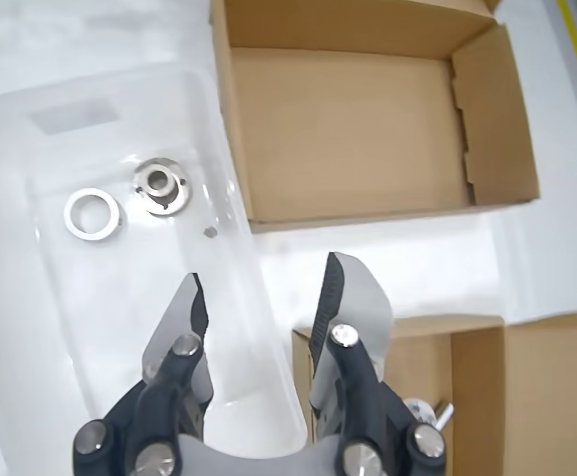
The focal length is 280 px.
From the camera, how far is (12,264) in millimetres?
232

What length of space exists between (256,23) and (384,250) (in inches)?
11.09

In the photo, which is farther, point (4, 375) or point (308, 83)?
point (308, 83)

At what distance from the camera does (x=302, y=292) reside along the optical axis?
0.300 metres

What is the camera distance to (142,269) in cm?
26.2

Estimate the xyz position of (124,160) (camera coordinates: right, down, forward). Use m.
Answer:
(-0.166, -0.076, 0.269)

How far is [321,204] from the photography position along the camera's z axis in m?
0.315

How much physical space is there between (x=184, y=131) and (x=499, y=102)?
0.374m

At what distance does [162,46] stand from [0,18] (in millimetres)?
172

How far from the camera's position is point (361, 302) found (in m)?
0.096

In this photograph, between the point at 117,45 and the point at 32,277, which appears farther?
the point at 117,45

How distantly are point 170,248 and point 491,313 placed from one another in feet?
1.332

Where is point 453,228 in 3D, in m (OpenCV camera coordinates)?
(0.208, -0.010, 0.356)

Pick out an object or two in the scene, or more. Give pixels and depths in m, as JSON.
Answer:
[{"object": "flanged bushing", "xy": [162, 185], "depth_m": 0.274}]

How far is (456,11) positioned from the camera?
0.315 meters

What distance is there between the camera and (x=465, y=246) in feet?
1.176

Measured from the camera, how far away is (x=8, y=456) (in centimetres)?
20.7

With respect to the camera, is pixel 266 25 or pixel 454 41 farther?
pixel 454 41
